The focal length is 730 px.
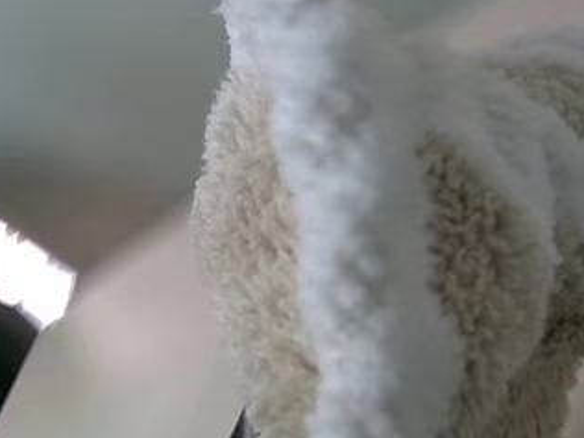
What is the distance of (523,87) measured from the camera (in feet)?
0.304

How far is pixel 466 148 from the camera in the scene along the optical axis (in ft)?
0.213

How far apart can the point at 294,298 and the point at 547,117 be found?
0.136ft

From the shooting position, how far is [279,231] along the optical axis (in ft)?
0.211

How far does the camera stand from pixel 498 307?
6.5cm

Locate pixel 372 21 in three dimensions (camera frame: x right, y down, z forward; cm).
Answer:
(0.7, -1.7, 6.7)

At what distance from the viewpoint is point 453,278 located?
6.2 cm

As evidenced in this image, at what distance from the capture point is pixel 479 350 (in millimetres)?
66

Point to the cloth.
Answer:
(446,268)

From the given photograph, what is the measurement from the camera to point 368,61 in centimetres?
6.4

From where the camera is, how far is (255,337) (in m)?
0.065

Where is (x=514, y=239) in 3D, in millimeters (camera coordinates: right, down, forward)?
(19, 2, 65)
